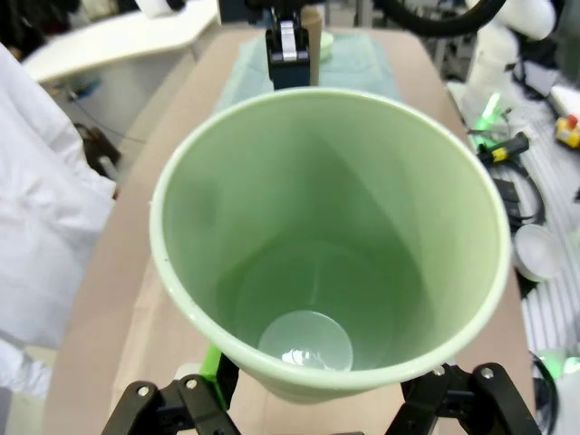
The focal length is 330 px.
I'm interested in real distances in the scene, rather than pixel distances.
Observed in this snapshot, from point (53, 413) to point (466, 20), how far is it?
0.61 metres

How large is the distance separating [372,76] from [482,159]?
0.32 meters

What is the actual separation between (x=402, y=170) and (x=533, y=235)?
0.56 metres

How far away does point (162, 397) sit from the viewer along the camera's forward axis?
0.289 feet

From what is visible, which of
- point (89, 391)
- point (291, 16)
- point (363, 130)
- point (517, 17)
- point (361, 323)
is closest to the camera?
point (363, 130)

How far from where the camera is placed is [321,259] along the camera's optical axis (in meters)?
0.17

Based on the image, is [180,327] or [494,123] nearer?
[180,327]

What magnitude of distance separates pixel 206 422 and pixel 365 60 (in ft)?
2.52

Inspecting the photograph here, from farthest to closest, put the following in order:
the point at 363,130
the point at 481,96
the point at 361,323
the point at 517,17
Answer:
1. the point at 481,96
2. the point at 517,17
3. the point at 361,323
4. the point at 363,130

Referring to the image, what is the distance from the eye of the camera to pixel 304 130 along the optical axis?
0.12m

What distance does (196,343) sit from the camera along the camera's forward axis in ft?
1.11

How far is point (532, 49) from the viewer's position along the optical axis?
1.58 meters

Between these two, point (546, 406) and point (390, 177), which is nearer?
point (390, 177)

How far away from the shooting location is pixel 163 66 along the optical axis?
2.58m

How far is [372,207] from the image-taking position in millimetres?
135

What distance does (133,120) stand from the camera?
2077 millimetres

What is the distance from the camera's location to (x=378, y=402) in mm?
291

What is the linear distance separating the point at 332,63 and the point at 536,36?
527 millimetres

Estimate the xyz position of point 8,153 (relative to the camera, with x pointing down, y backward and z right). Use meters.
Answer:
(-0.098, -0.339, -0.402)

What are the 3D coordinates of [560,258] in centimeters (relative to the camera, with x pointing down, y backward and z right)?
(6.7, -46.1, 50.3)

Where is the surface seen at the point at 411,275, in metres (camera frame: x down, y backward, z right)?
(0.022, -0.129, 0.051)

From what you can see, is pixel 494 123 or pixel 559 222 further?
pixel 494 123

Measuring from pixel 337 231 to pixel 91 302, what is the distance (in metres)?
0.38
